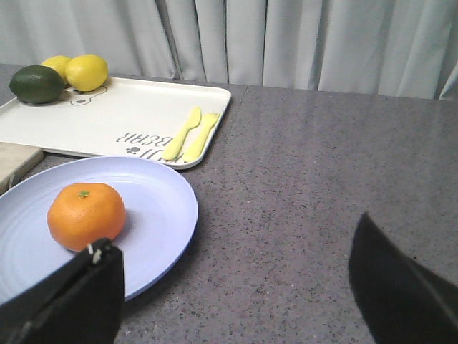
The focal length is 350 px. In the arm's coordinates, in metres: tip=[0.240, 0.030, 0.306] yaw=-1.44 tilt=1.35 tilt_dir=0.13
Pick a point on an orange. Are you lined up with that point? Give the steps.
Orange: at (86, 214)
Where the gripper would land if lowered vertically: below the picture
Offset right in the picture ≈ -0.139 m
Offset up in the picture ≈ 0.175 m
Picture right, in the arm's axes = (cos(yaw), sin(yaw)) = (cos(-1.44), sin(-1.44)) = (0.130, -0.991)
Picture up, in the arm's axes = (-sin(yaw), cos(yaw)) = (0.991, 0.130)
Move = offset right × picture right + offset up × picture up = -0.139 × (0.130, -0.991) + 0.175 × (0.991, 0.130) = (0.155, 0.160) m
Target = tip + move = (0.240, 0.030) + (0.155, 0.160) = (0.395, 0.190) m
Distance to move = √(0.155² + 0.160²) = 0.223 m
Lined up (within 0.02 m)? 0.223 ≥ 0.02, so no
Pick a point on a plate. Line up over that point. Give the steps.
Plate: at (161, 208)
Where the gripper would land if lowered vertically: below the picture
Offset right in the picture ≈ -0.086 m
Offset up in the picture ≈ 0.237 m
Picture right, in the arm's axes = (cos(yaw), sin(yaw)) = (cos(-1.44), sin(-1.44)) = (0.130, -0.991)
Picture up, in the arm's axes = (-sin(yaw), cos(yaw)) = (0.991, 0.130)
Move = offset right × picture right + offset up × picture up = -0.086 × (0.130, -0.991) + 0.237 × (0.991, 0.130) = (0.224, 0.116) m
Target = tip + move = (0.240, 0.030) + (0.224, 0.116) = (0.464, 0.146) m
Distance to move = √(0.224² + 0.116²) = 0.252 m
Lined up already (within 0.02 m)? 0.252 ≥ 0.02, so no
